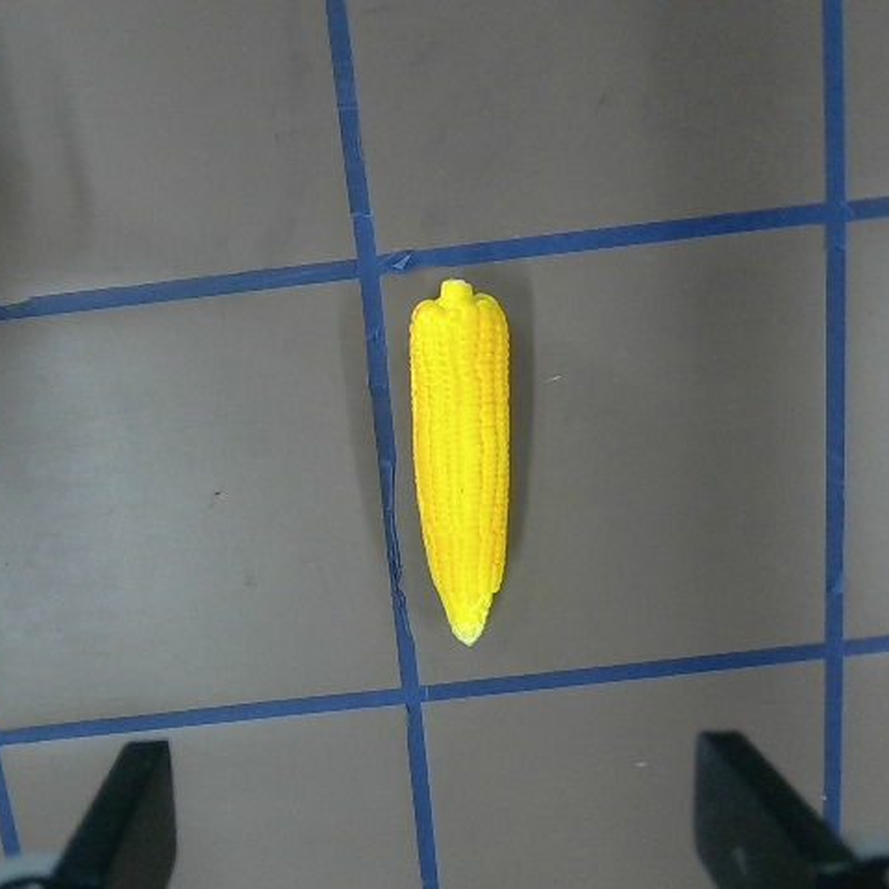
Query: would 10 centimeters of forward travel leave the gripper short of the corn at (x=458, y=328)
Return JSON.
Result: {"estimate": true}
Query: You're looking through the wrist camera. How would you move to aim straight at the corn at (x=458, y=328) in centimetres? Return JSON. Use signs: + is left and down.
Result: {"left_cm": -3, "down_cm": -9}
